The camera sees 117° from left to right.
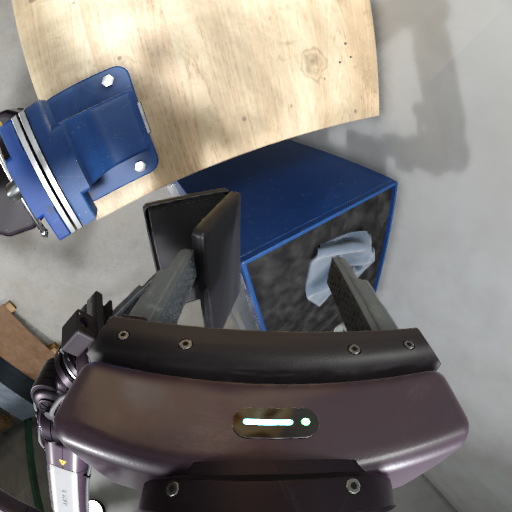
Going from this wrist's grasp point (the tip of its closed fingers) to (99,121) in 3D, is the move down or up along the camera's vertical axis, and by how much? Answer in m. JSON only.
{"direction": "up", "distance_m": 0.157}

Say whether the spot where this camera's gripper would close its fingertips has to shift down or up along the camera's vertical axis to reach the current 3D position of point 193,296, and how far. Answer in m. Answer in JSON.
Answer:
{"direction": "down", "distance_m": 0.033}

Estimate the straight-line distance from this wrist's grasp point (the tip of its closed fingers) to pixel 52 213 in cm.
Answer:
22.3

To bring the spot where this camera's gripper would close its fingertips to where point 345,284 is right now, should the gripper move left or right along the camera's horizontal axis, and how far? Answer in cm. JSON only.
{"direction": "right", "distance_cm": 4.4}

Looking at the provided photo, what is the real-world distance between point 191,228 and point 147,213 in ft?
0.125

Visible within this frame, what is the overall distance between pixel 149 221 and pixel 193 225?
3.6 centimetres

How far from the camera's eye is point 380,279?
2.675ft

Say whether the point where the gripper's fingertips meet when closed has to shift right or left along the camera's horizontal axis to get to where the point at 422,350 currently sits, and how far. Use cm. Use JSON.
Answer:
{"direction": "right", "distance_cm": 5.0}

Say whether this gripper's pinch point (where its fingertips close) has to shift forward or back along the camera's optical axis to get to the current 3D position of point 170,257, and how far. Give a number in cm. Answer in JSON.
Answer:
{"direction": "forward", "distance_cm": 4.0}

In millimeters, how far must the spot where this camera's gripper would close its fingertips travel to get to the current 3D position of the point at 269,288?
383

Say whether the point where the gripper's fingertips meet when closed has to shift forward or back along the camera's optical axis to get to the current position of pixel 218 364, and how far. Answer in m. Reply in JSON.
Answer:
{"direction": "back", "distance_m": 0.101}

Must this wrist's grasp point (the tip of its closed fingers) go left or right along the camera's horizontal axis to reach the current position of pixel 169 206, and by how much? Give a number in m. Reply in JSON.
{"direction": "left", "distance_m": 0.070}

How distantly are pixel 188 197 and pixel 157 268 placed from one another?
68 mm

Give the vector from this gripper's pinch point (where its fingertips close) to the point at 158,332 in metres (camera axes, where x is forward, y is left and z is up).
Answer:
(-0.092, 0.035, -0.017)

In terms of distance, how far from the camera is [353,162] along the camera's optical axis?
0.672 meters

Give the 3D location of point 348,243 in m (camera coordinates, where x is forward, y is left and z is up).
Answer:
(0.546, -0.211, 0.028)

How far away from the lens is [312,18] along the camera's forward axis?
30.0cm

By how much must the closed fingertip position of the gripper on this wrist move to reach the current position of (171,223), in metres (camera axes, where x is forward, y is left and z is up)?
(0.024, 0.071, 0.032)

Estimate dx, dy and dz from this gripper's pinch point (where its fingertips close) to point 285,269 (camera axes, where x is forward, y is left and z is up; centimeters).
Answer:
(36.8, -5.8, -2.2)

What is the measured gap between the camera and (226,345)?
6.9cm
